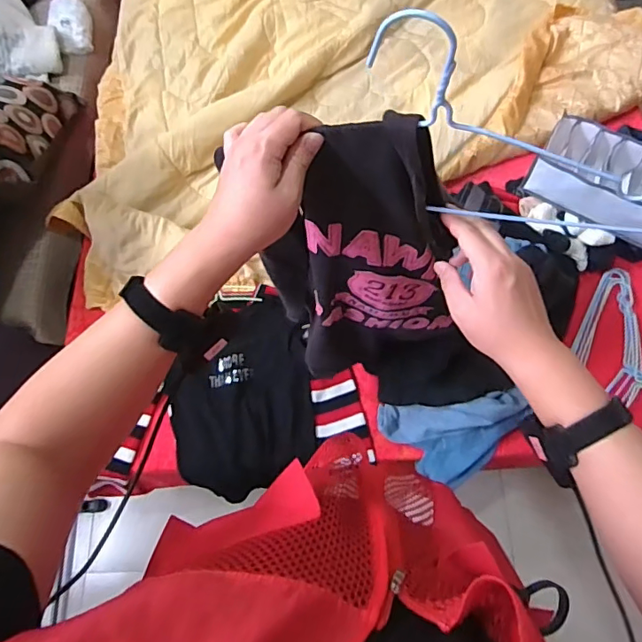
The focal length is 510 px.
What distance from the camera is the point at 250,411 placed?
114.0 cm

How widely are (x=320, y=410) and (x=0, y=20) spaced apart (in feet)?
5.50

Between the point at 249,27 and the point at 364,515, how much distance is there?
1.53 metres

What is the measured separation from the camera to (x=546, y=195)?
3.656ft

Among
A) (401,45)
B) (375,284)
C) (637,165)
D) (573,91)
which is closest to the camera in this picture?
(375,284)

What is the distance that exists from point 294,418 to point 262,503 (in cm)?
61.1

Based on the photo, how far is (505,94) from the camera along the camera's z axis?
50.55 inches

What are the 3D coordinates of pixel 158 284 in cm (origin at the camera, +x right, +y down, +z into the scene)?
(-13.6, -3.1, 43.0)

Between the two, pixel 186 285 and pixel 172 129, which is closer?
pixel 186 285

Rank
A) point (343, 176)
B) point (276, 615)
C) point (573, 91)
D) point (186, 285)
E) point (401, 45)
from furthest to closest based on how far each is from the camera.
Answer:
point (401, 45) → point (573, 91) → point (343, 176) → point (186, 285) → point (276, 615)

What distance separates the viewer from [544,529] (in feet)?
4.66

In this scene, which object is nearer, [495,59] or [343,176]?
[343,176]

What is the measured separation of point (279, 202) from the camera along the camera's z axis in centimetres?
41.8

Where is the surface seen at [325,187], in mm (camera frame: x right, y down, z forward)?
(5, -134, 496)

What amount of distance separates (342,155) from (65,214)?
1.02m

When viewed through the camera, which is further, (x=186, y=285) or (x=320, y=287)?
(x=320, y=287)

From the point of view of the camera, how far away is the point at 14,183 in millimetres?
1254

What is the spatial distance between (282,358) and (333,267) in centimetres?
55.3

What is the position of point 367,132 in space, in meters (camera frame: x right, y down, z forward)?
(0.037, -0.153, 0.399)

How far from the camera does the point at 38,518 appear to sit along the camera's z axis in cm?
38.2

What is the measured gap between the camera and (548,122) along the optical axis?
4.148ft

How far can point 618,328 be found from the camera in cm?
113.4

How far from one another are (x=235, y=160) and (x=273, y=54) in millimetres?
1277
